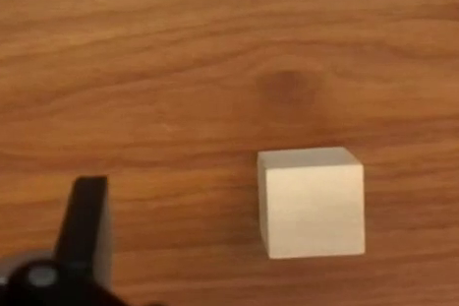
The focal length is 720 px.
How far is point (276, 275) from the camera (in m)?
0.272
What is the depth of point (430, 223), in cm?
26.8
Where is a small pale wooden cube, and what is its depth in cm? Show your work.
Location: (310, 179)
Opposite edges: (260, 205), (363, 199)
Size in pixels = √((363 − 260)² + (205 − 199)²) = 103 px
Physical size ≈ 3.4 cm
Distance = focal length × physical size / size in pixels = 720 × 3.4 / 103 = 23.8 cm
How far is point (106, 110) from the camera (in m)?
0.265
